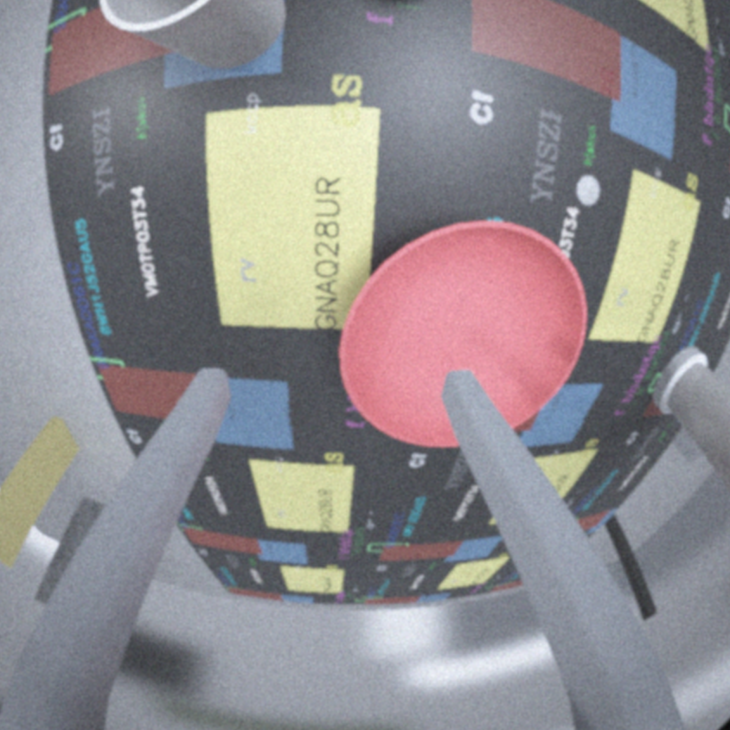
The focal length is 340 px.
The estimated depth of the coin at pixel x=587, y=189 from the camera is 18.6 cm.
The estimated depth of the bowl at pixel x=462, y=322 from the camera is 24.4 cm.
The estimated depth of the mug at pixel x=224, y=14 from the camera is 7.6 cm.
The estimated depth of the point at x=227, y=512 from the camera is 40.3 cm.
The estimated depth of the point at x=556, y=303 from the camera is 21.7 cm.
